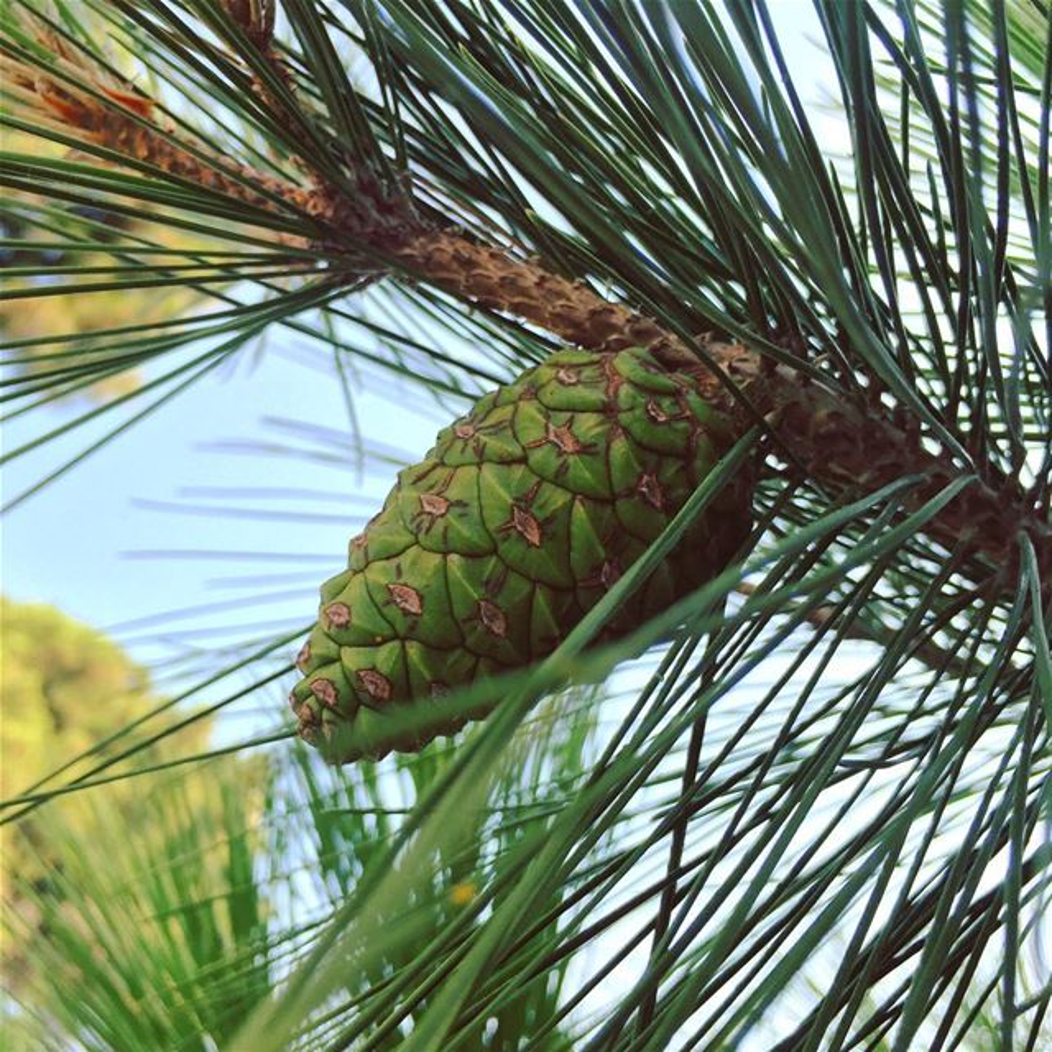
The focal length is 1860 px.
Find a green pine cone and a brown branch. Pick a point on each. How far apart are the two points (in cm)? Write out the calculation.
Green pine cone: at (518, 539), depth: about 31.8 cm
Brown branch: at (574, 313), depth: about 34.9 cm
Offset in the image plane: about 4.4 cm
Depth offset = 34.9 - 31.8 = 3.1 cm
Straight-line distance = sqrt(offset in the image plane^2 + depth offset^2) = sqrt(4.4^2 + 3.1^2) = 5.4 cm
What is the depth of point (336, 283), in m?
0.389
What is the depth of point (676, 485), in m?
0.323
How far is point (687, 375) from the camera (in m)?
0.335
